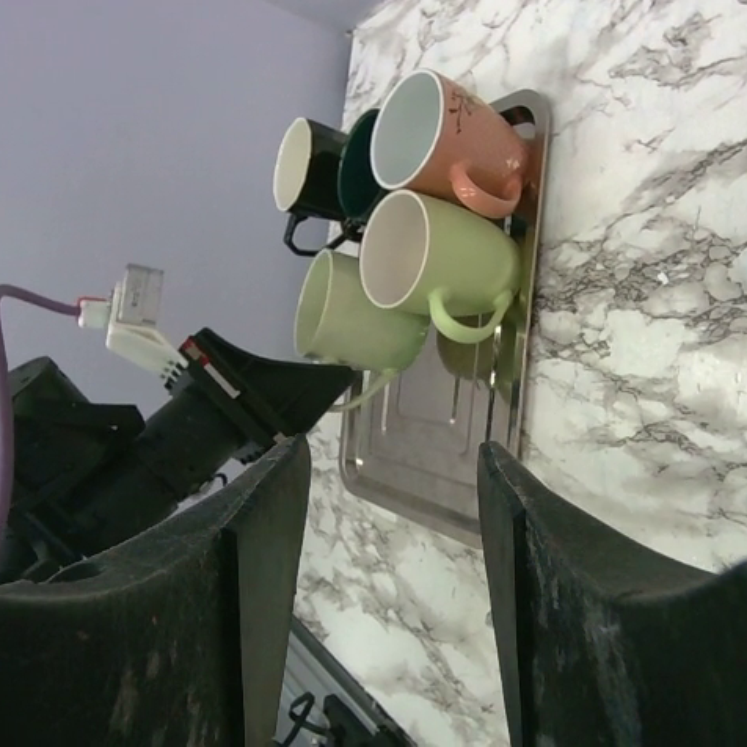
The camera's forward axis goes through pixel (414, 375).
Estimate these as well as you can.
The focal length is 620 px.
Give the 3D coordinates of the handle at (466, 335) relative to the camera origin, in centimetres, with the axis convention x right, y down, z forward. (3.4, -2.6, 40.5)
